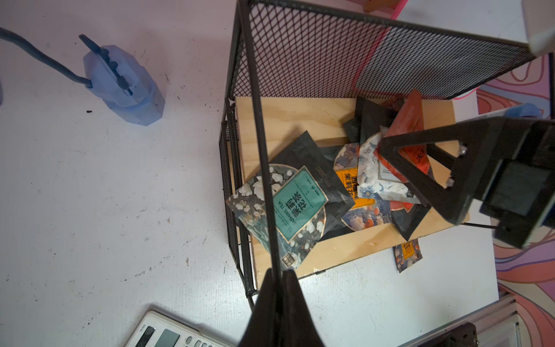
### How far are you from the red tea bag seen at (409, 119)? Measure from the fingertips.
[A] 19.9 centimetres
[B] 12.0 centimetres
[C] 33.1 centimetres
[D] 7.2 centimetres
A

